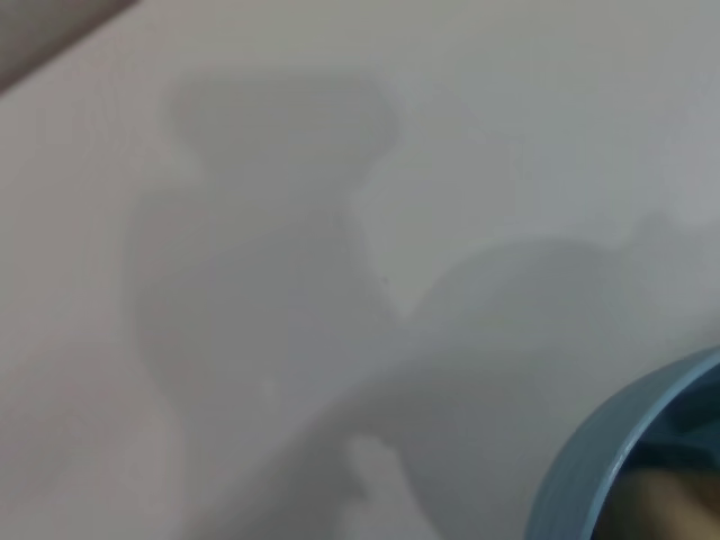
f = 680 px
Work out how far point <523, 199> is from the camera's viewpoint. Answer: 316 millimeters
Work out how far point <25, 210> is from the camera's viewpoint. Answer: 315 millimeters
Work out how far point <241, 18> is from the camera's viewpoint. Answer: 334 millimeters
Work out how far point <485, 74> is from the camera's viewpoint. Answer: 328 millimeters
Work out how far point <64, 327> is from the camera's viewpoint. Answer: 304 millimeters
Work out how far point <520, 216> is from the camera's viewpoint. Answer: 314 millimeters
